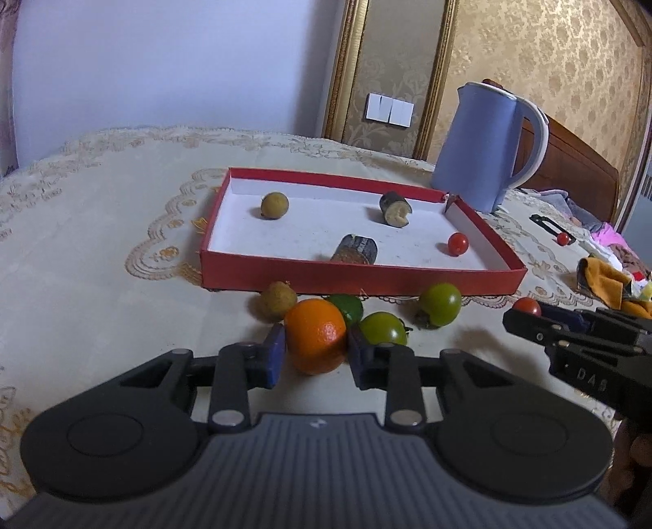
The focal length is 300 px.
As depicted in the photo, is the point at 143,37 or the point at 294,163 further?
the point at 143,37

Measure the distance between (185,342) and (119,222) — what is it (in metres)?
0.189

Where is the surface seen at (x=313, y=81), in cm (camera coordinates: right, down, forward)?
(-1.4, -60.4, 92.1)

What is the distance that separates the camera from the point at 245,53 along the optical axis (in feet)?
2.658

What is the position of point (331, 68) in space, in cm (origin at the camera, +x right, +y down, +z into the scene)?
(4.5, -61.2, 84.3)

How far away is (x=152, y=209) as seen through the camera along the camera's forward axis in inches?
12.19

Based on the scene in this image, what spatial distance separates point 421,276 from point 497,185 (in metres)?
0.379

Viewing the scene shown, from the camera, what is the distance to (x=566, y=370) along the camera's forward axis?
116mm

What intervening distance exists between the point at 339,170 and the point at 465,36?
959 millimetres

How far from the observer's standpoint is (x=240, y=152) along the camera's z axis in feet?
1.730

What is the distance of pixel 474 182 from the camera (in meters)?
0.489

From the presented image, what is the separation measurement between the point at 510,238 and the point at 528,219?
0.219 m

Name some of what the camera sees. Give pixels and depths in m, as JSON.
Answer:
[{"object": "embroidered tablecloth", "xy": [102, 228], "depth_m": 0.262}, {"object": "red tray", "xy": [359, 281], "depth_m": 0.235}, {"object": "brown round fruit", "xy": [274, 206], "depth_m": 0.317}, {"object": "red cherry tomato", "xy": [457, 243], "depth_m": 0.328}, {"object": "blue kettle", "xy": [485, 147], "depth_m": 0.454}]

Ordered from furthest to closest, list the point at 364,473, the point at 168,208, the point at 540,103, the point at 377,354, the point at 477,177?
the point at 540,103
the point at 477,177
the point at 168,208
the point at 377,354
the point at 364,473

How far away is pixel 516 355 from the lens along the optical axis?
21.1 cm

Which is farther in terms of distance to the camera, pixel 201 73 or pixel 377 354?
pixel 201 73

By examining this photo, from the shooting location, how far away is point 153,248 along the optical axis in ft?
0.822

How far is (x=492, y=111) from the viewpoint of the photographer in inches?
16.69
